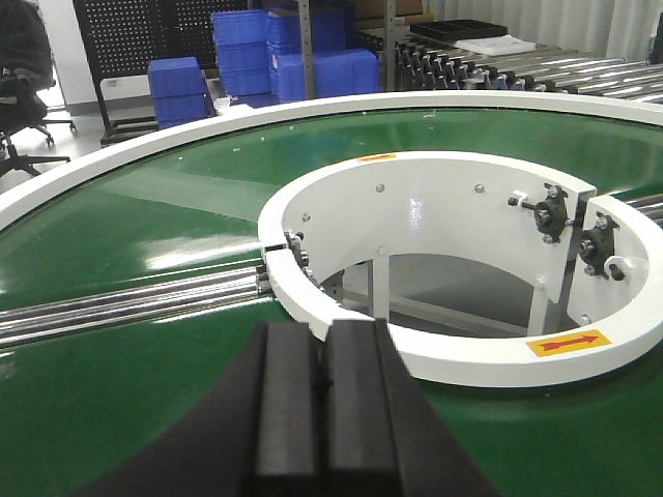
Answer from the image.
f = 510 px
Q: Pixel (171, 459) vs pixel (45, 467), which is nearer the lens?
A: pixel (171, 459)
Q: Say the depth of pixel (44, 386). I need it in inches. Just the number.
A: 23.1
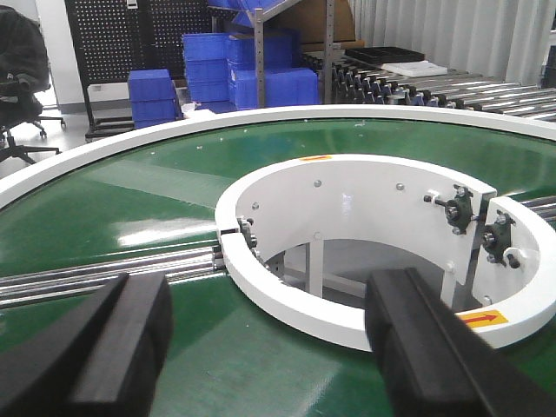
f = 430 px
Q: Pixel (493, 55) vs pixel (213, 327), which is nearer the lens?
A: pixel (213, 327)
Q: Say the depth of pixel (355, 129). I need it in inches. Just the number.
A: 56.8
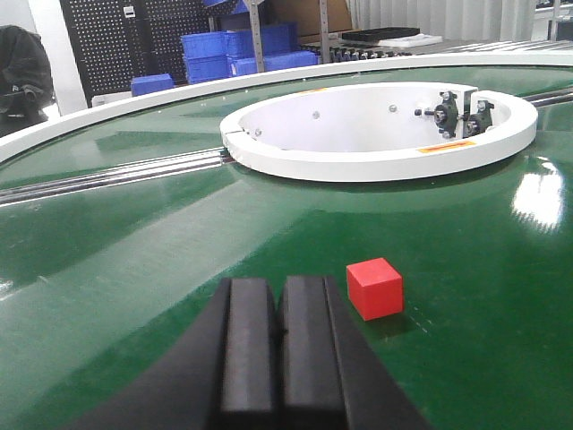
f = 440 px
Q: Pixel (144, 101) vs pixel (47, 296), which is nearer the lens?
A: pixel (47, 296)
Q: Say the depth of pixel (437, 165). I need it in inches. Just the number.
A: 24.2
